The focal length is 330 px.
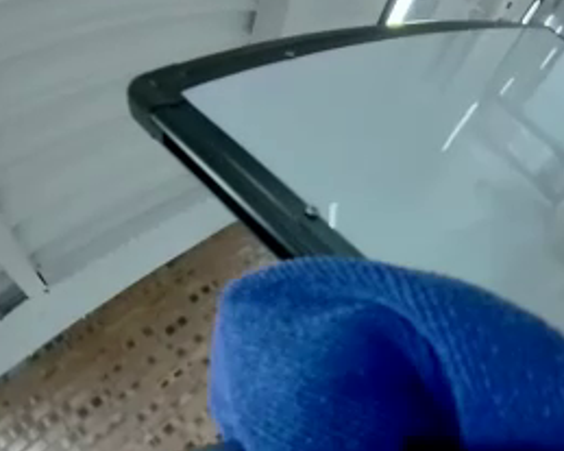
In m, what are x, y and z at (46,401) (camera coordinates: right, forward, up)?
(-1.047, 1.153, -0.724)

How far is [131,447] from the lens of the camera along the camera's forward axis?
3.670ft

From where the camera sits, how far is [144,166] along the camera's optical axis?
5.695 feet

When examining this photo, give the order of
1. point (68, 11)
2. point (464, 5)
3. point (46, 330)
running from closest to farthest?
point (68, 11)
point (46, 330)
point (464, 5)

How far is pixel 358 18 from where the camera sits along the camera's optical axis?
202.8 cm

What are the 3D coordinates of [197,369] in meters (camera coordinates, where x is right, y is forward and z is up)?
(-0.400, 1.401, -0.649)

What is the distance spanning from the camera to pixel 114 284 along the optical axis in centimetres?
157.5

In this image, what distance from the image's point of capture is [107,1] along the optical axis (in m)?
1.019

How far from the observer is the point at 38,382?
1195 millimetres

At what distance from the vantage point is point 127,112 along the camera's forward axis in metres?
1.429

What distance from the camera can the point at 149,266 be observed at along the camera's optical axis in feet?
5.513

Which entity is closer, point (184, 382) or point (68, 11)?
point (68, 11)

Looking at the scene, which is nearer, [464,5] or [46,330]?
[46,330]

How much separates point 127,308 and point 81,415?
54.0 centimetres

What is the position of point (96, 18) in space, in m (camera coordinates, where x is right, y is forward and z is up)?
(-0.658, 1.037, 0.750)

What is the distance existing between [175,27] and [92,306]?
131.1 cm

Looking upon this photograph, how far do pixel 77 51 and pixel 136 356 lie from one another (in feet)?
4.172

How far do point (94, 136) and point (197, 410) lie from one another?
1288mm

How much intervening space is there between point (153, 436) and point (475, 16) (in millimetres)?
4753

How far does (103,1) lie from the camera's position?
3.299 ft

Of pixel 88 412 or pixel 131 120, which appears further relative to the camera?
pixel 131 120

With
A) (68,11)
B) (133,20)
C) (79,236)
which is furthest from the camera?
(79,236)

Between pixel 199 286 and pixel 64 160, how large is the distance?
876mm
